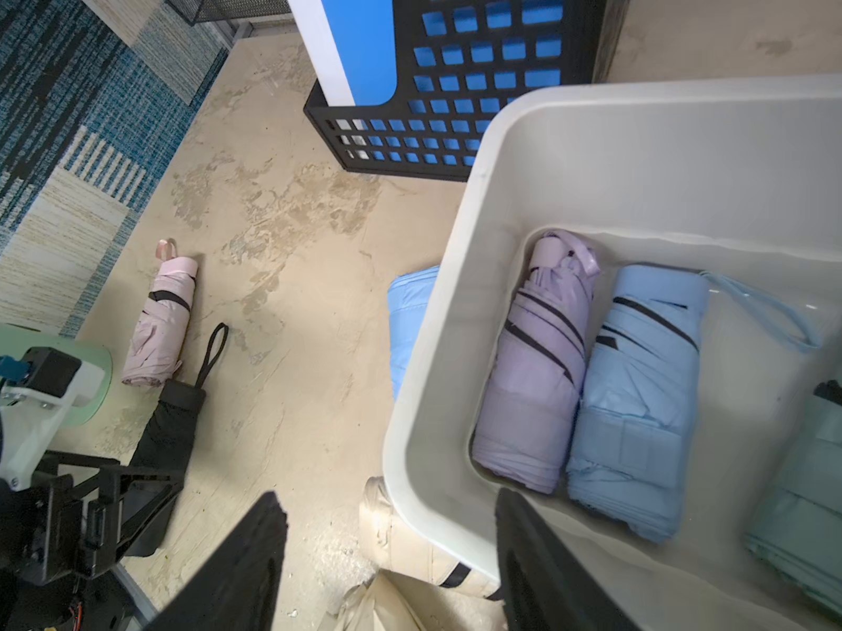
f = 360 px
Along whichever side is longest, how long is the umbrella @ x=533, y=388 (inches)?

~6.4 inches

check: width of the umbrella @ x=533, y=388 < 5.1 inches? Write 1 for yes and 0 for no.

1

